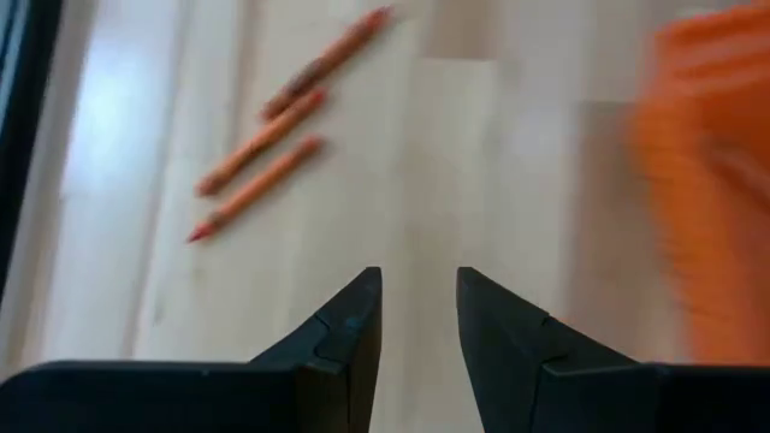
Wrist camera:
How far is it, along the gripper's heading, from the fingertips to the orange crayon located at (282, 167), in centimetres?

About 10.6cm.

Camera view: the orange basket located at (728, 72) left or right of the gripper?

Right.

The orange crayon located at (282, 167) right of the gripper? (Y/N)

N.

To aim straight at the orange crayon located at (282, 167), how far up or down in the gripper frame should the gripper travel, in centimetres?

1.1cm up.

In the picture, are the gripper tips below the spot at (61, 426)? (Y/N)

N.

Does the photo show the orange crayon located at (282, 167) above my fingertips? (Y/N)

Y.

